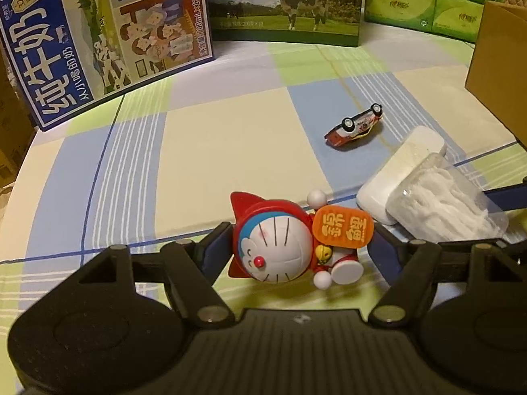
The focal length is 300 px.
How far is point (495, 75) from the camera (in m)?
0.300
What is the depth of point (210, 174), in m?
0.254
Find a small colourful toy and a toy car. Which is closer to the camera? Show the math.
Small colourful toy: at (281, 241), depth ≈ 12.9 cm
Toy car: at (355, 127), depth ≈ 26.2 cm
Comparison: 12.9 < 26.2
Closer: small colourful toy
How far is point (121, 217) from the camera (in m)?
0.218
